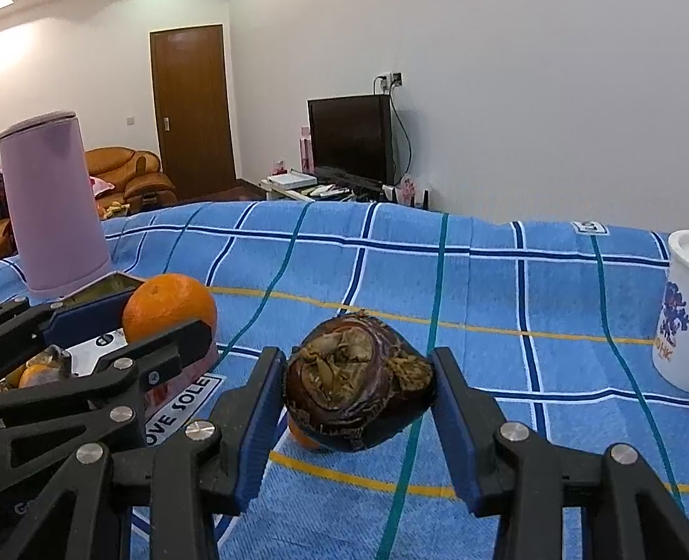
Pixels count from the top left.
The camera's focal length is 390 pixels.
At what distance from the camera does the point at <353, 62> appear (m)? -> 1.935 meters
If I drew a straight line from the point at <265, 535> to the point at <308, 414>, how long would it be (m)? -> 0.102 meters
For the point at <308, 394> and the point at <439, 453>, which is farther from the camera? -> the point at <439, 453>
